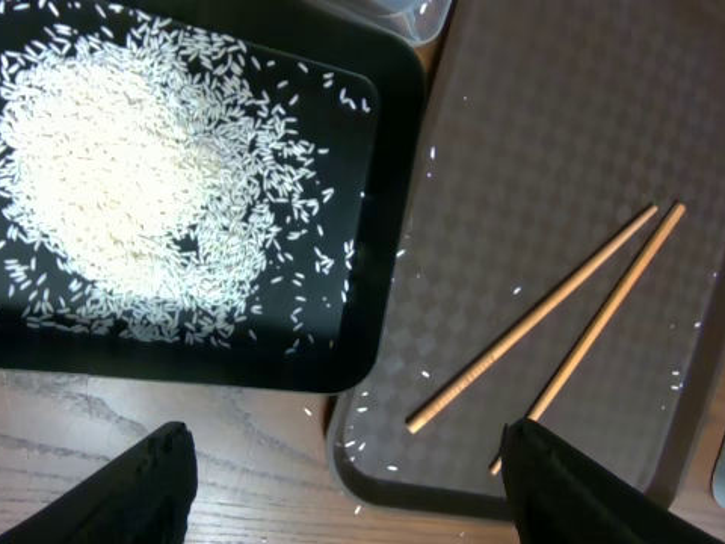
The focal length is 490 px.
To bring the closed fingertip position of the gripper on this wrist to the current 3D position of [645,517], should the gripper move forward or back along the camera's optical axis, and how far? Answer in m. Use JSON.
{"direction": "back", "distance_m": 0.033}

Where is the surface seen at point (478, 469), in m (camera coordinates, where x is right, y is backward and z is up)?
(0.079, -0.340, -0.136)

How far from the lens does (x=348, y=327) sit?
293 mm

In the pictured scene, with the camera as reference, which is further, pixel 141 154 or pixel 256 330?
pixel 256 330

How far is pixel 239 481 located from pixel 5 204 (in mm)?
196

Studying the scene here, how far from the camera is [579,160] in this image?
33.9cm

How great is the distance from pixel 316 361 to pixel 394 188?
0.364 ft

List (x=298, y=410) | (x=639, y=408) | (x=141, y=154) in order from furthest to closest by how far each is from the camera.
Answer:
(x=639, y=408)
(x=298, y=410)
(x=141, y=154)

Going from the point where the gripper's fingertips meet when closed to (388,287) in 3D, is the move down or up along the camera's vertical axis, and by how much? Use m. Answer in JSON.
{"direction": "up", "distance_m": 0.025}

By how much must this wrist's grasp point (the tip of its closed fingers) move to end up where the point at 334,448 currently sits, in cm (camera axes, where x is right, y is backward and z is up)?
(-1.3, -20.2, -7.3)

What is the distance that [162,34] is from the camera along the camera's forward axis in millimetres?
244

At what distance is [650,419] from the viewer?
0.391 metres

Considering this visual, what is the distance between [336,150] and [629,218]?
0.224 m

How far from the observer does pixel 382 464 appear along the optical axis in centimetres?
31.5

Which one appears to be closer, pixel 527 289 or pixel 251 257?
pixel 251 257

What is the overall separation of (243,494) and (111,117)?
8.85 inches

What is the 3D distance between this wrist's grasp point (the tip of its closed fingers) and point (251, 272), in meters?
0.190

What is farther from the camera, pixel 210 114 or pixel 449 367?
pixel 449 367

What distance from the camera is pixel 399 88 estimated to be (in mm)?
273

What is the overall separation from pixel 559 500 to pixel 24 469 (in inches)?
11.12

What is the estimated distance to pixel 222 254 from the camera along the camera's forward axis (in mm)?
267

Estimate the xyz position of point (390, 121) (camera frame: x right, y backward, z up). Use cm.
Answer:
(1.6, -28.2, 8.6)

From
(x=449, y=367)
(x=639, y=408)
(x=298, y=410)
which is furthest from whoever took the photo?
(x=639, y=408)

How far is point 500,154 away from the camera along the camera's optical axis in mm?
318

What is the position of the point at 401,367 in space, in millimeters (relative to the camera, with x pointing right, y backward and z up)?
(24, -311, -61)

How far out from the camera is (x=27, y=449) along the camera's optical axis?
249 millimetres

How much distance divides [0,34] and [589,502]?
11.41 inches
